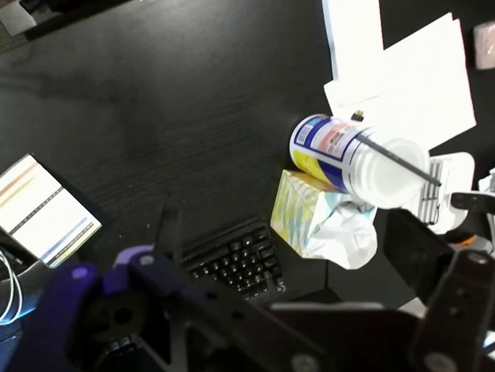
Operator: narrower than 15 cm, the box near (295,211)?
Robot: Yes
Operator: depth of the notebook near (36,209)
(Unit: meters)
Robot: The camera is 0.563 m from the notebook near (36,209).
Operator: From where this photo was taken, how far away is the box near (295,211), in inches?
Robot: Estimated at 24.8 in.
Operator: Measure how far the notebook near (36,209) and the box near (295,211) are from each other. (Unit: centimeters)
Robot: Straight line: 40.4 cm.
